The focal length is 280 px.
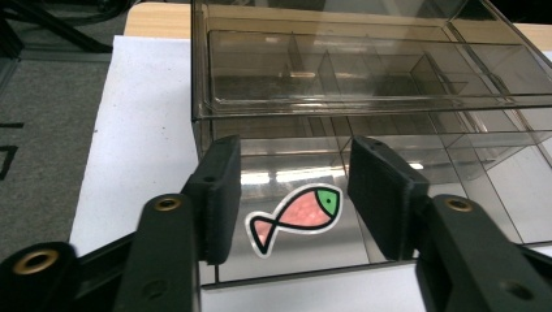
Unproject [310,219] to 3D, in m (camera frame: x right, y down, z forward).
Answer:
(0.016, 0.030, 0.135)

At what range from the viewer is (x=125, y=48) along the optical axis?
283 millimetres

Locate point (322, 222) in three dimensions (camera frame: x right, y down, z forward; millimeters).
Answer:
(22, 32, 137)

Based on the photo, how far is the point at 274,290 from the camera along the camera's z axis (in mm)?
186

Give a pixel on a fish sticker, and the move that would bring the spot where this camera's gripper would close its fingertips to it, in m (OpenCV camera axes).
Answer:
[296,216], offset (0.000, 0.026, 0.022)

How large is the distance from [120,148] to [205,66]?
0.129 meters

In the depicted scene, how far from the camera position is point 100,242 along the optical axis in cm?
18.4

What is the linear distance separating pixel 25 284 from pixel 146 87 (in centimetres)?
23.8

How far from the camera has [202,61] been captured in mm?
137

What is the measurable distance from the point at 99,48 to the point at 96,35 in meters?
0.122

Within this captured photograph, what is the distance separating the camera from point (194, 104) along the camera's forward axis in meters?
0.119

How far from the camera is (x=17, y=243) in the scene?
74.3 centimetres

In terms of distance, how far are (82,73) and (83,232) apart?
1.132 m

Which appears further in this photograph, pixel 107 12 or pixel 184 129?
pixel 107 12

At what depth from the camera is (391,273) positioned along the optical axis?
203mm

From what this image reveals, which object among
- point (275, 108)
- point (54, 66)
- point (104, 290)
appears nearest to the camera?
point (104, 290)

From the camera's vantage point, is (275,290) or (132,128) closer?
(275,290)

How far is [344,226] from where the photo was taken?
0.707ft
